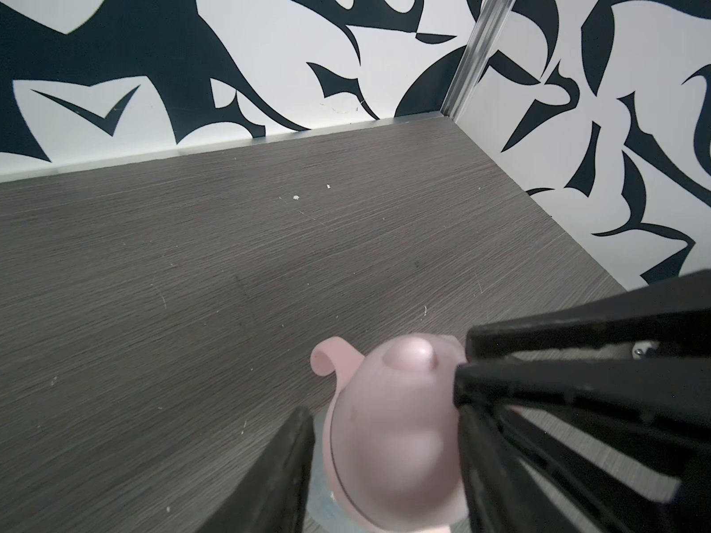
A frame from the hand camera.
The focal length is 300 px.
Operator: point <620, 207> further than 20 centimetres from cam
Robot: Yes
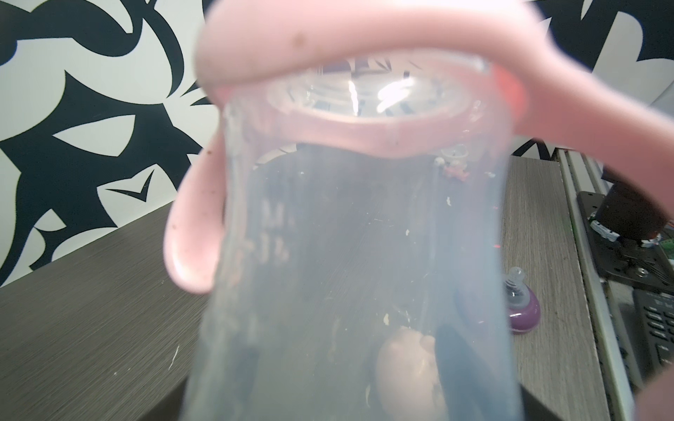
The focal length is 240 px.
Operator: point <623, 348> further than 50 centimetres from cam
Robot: No
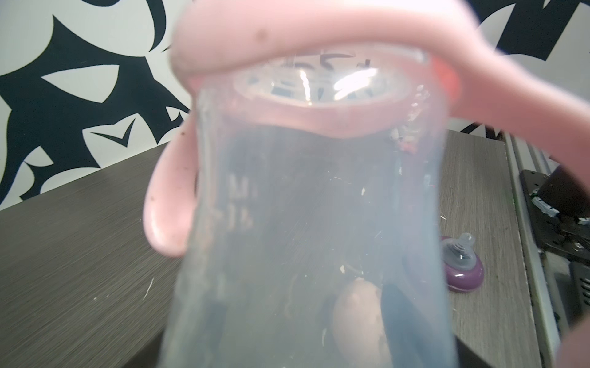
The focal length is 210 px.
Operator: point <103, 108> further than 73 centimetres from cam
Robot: No
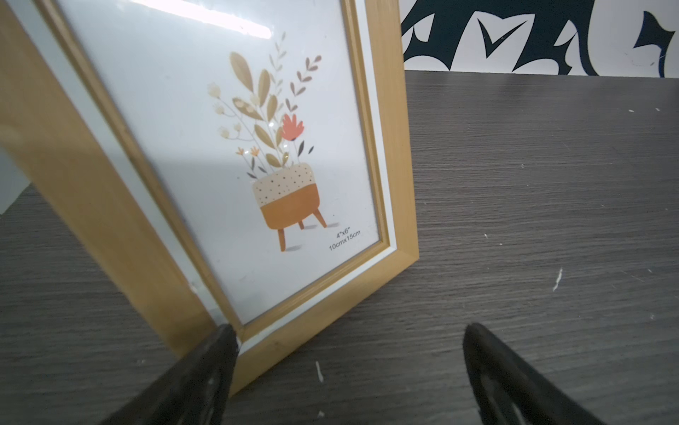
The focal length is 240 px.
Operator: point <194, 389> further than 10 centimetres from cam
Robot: No
